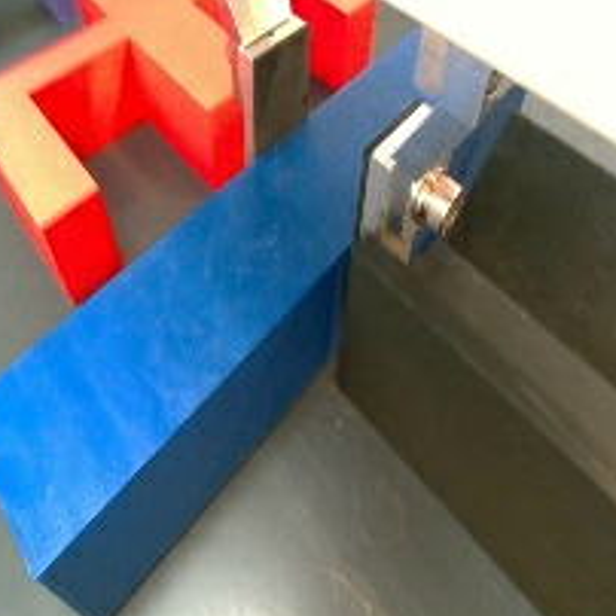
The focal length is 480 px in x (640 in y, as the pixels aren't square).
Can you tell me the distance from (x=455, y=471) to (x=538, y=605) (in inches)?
1.30

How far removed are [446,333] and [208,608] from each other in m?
0.079

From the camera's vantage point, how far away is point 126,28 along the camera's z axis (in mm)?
190

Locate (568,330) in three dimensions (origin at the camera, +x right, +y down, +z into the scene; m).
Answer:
(0.082, 0.005, 0.153)

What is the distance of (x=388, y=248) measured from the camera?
11.8cm

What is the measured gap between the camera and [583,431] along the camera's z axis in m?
0.094

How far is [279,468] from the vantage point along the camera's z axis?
0.139 meters

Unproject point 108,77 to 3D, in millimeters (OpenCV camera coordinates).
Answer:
(-81, -70, 191)

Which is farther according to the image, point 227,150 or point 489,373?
point 227,150

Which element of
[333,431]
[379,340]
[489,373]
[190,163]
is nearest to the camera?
[489,373]

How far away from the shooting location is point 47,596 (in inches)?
4.73

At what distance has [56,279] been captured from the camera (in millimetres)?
169

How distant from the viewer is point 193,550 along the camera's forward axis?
127 millimetres

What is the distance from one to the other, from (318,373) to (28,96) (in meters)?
0.128

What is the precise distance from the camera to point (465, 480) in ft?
0.398

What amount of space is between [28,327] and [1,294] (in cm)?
1.7

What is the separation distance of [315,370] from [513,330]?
0.065m

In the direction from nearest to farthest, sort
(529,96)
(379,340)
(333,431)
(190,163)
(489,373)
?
(489,373), (379,340), (333,431), (190,163), (529,96)

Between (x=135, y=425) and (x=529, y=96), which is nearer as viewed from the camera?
(x=135, y=425)

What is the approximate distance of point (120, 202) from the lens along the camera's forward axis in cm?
18.8

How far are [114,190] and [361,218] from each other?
0.114 meters

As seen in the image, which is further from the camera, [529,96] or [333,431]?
[529,96]

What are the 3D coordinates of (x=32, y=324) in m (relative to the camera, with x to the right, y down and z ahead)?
(-0.094, 0.004, 0.159)
